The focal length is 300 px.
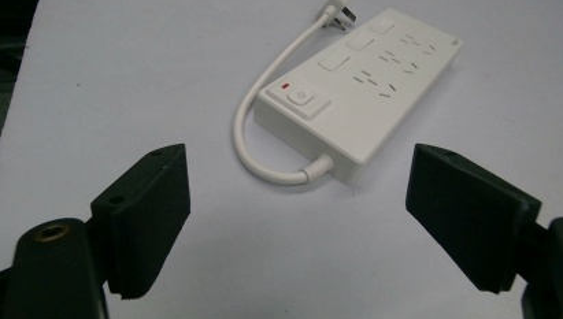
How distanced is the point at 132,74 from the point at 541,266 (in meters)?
0.257

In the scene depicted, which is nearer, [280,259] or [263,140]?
[280,259]

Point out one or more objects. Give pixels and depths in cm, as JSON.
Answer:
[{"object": "power strip", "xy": [362, 91], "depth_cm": 21.7}]

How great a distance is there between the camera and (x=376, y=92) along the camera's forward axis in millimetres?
219

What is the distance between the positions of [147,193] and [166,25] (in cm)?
25.7

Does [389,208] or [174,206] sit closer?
[174,206]

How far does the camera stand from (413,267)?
0.541ft

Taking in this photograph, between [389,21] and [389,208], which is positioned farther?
[389,21]

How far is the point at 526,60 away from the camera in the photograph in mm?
332

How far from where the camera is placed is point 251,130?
212mm

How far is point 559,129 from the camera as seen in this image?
0.261 m

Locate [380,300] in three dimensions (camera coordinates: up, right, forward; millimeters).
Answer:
(-72, 51, 152)

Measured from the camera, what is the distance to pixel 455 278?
0.539 ft

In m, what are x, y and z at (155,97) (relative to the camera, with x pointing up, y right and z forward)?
(0.046, -0.094, 0.218)

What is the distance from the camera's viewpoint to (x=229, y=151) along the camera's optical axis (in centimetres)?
19.7

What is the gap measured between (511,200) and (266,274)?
0.114m

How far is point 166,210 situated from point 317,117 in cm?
12.9

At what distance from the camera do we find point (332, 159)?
7.38 inches
